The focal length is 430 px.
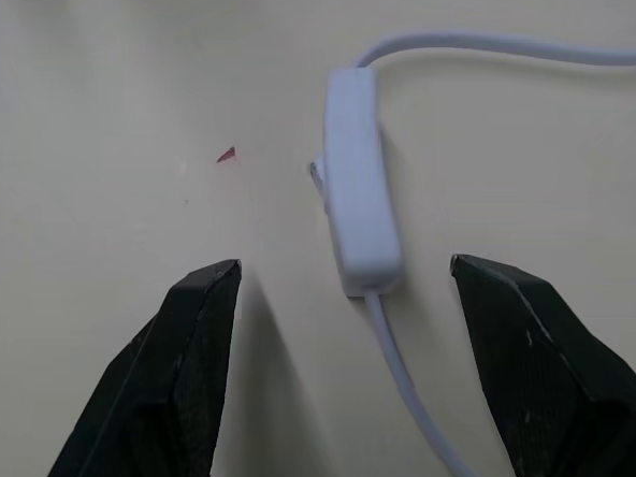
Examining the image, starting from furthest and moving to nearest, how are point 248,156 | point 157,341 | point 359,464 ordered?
point 248,156, point 359,464, point 157,341

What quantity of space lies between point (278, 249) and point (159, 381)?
0.057 metres

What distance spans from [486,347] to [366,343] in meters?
0.028

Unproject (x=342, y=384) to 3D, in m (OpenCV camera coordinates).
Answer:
(0.006, 0.034, 0.100)

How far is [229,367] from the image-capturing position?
99mm

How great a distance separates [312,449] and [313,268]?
43 mm

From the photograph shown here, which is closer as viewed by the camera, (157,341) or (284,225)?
(157,341)

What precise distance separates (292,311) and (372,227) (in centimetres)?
3.0

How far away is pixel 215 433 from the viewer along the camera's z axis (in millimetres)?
78

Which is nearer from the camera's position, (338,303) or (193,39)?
(338,303)

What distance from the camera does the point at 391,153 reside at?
0.123 metres

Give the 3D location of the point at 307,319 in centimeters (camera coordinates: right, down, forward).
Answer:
(-0.3, 2.0, 10.5)

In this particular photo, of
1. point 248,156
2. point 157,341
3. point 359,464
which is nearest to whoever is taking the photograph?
point 157,341

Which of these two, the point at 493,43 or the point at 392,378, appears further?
the point at 493,43

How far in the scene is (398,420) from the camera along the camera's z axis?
0.315 feet

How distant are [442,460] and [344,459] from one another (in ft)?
0.069

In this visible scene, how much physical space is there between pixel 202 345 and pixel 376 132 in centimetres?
6.4

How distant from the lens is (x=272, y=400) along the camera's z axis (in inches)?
3.88

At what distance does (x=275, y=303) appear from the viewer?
107 mm

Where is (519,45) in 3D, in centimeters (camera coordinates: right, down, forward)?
(6.4, -6.2, 13.6)

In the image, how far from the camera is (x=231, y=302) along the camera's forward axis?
8.9cm

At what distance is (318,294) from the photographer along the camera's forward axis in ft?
0.353

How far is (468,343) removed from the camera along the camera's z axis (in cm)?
10.2
